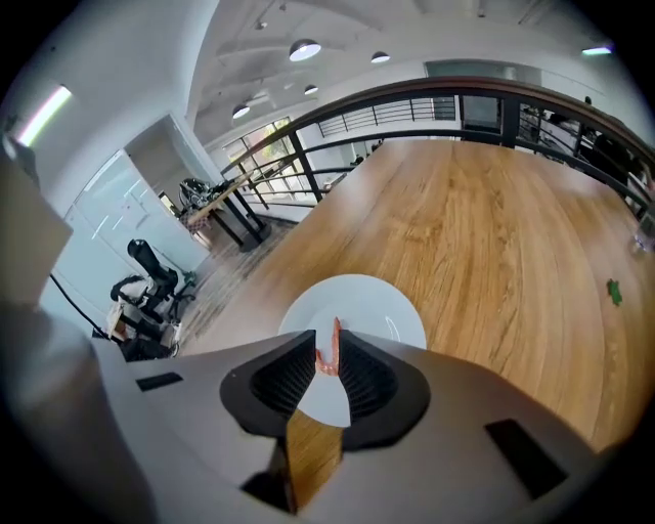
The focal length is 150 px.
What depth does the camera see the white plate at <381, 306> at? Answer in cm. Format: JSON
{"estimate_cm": 16.3}
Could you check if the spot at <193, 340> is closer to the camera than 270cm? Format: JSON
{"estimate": true}
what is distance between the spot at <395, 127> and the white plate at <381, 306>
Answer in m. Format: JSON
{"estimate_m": 6.094}
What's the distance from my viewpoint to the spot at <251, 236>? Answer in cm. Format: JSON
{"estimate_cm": 189.8}
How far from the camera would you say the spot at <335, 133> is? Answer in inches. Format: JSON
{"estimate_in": 208.2}
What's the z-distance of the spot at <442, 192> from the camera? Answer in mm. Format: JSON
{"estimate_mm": 236}
